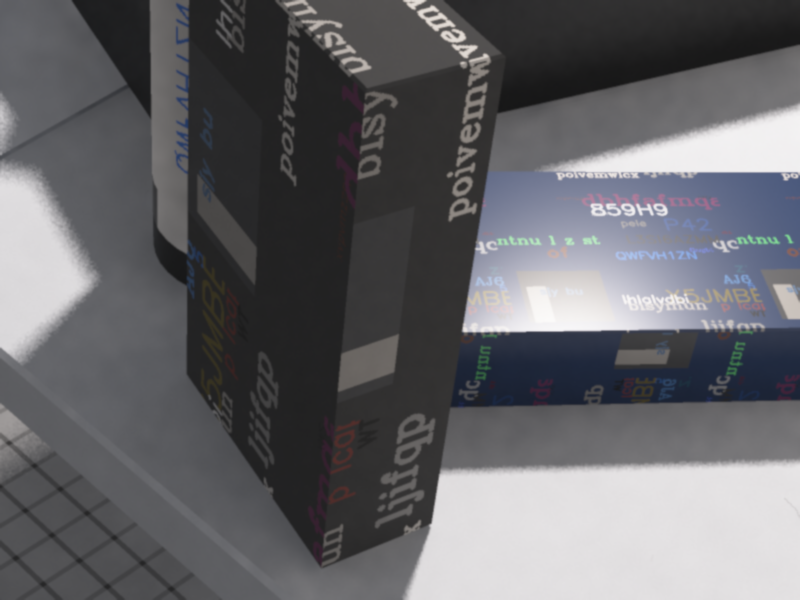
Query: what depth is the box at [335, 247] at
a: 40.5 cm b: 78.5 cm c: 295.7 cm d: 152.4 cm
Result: a
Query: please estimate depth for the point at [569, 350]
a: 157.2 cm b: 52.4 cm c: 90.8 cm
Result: b
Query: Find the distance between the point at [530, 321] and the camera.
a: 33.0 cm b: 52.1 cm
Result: b
